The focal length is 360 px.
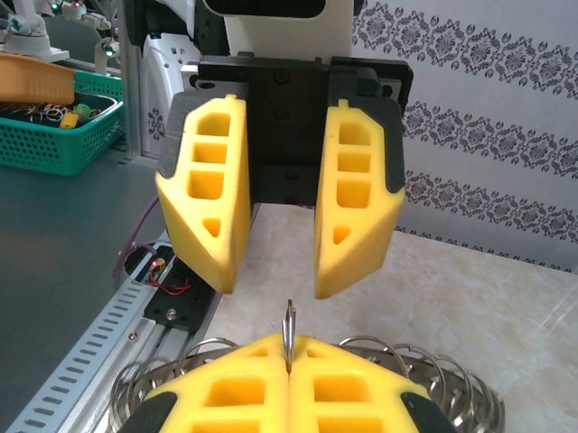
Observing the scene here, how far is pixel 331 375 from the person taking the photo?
7.1 cm

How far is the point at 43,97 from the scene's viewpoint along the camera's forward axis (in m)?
0.61

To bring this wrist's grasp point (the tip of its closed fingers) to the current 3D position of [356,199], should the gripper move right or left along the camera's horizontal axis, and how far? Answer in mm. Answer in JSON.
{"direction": "right", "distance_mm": 21}

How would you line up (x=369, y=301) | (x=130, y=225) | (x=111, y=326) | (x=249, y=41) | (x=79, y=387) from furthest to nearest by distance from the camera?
(x=130, y=225) > (x=369, y=301) > (x=111, y=326) > (x=79, y=387) > (x=249, y=41)

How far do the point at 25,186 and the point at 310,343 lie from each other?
0.69 m

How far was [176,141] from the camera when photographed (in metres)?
0.12

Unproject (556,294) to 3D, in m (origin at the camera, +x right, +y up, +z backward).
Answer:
(0.487, -0.135, -0.639)

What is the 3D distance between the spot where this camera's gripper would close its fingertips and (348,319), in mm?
424

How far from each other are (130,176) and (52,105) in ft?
0.57

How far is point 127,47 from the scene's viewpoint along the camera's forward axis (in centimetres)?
64.2

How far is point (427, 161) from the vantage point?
0.70 metres

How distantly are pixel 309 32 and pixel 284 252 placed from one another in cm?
47.1

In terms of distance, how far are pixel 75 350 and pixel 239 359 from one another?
1.286 ft

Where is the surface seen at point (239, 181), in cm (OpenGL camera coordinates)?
(-1.6, 1.2, -11.3)

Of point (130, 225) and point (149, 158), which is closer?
point (130, 225)

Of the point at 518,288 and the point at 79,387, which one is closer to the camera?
the point at 79,387

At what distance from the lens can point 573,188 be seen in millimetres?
690

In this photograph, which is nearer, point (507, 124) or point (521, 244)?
point (507, 124)

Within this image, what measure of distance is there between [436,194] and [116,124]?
680mm

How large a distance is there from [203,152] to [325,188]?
4.2 centimetres

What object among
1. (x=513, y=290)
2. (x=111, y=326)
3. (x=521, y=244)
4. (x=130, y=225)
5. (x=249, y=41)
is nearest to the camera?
(x=249, y=41)

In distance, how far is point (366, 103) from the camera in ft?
0.42

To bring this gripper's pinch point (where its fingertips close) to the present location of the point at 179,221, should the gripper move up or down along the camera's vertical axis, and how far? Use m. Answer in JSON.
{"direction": "up", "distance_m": 0.035}

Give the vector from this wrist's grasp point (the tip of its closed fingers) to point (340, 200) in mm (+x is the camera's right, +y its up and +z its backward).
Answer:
(16, 42, -20)

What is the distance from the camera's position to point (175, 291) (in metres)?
0.47

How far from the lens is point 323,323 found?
483 millimetres

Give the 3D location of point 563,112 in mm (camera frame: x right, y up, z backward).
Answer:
(485, 191, -622)
